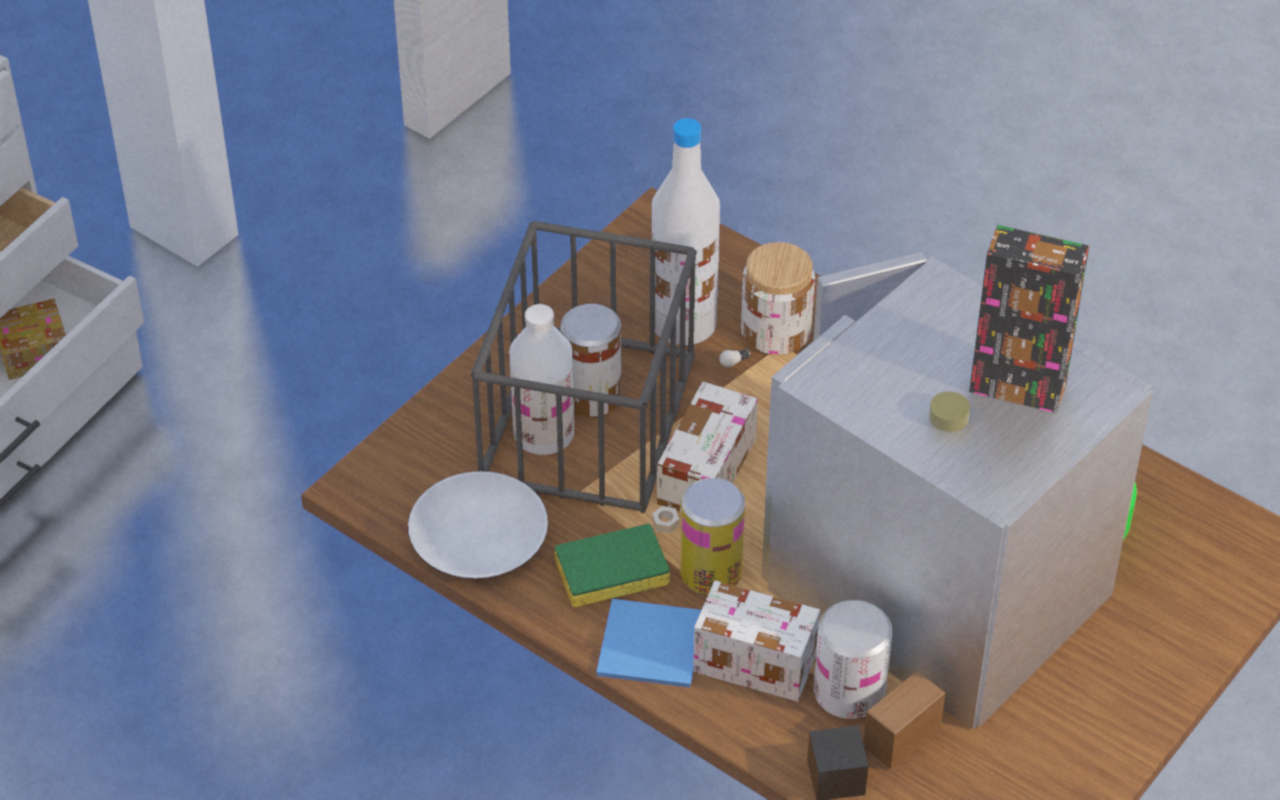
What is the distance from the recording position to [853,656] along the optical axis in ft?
8.978

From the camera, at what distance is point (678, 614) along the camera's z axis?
290.4 centimetres

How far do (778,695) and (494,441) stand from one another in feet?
1.496

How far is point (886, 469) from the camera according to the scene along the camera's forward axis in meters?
2.652

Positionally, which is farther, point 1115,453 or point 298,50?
point 298,50

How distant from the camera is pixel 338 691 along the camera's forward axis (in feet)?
12.462

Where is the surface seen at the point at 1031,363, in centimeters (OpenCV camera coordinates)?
(37.6, -3.5, 263.9)

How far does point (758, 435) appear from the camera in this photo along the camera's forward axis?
10.120ft

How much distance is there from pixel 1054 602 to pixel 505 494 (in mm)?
617

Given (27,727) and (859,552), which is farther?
(27,727)

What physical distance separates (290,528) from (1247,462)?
55.91 inches

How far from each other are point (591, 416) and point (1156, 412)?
135.0cm

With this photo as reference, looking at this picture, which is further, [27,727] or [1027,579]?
[27,727]

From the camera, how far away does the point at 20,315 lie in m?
4.055

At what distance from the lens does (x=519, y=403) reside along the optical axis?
9.594ft

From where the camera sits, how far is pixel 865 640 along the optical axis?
9.011ft

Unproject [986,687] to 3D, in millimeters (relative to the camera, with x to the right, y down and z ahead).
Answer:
(349, 289, 2762)
